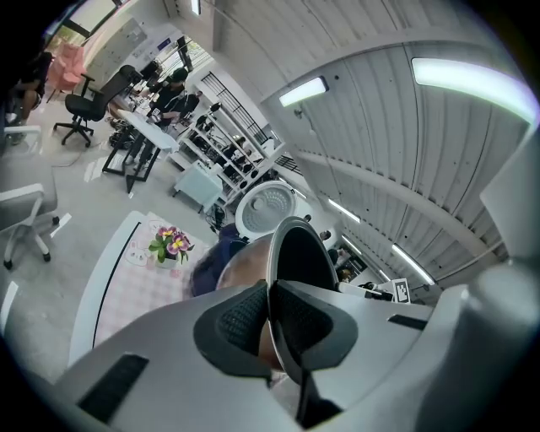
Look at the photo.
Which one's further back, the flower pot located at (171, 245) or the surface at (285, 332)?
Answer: The flower pot located at (171, 245)
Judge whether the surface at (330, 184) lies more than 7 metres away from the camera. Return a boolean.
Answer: False
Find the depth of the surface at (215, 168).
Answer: 1.98 metres
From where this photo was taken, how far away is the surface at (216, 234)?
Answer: 2.20 metres
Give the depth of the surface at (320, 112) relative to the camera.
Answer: 1.84 metres
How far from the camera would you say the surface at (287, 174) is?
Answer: 4.86 metres
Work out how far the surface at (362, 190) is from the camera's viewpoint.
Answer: 2.52 metres
